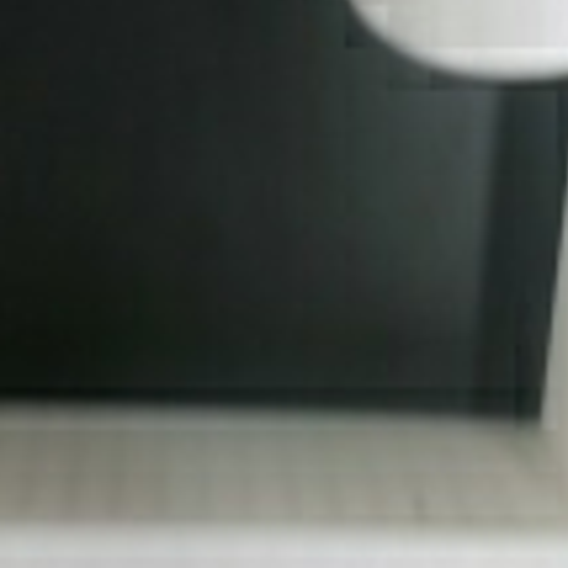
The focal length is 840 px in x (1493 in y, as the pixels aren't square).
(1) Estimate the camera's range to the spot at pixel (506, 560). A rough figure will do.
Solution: 19 centimetres
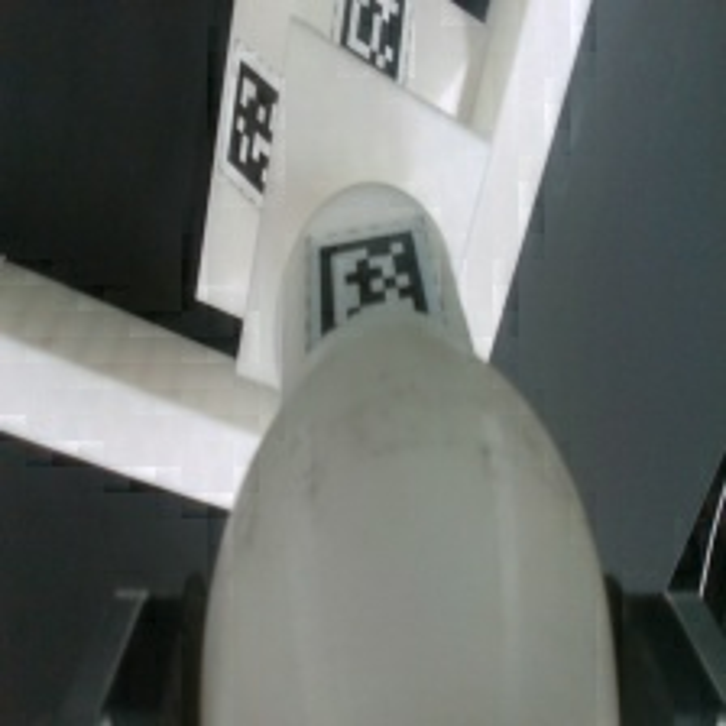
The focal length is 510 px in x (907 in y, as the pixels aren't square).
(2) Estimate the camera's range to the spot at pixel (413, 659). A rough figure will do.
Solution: 7 centimetres
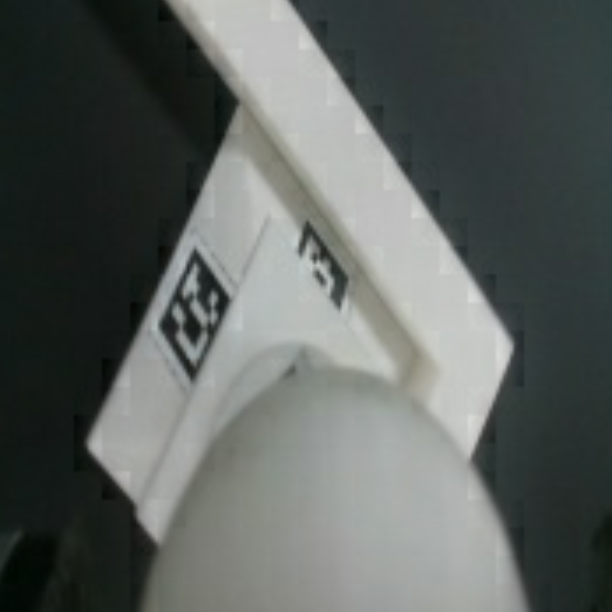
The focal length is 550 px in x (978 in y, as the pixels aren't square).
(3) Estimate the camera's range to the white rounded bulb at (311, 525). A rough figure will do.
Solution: 8 centimetres
